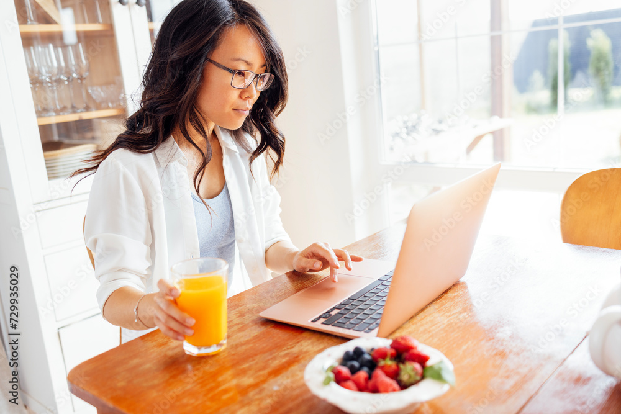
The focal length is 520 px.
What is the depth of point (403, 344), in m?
0.653
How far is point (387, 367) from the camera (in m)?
0.620
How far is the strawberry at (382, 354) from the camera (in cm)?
64.6
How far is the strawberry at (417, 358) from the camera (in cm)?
63.2
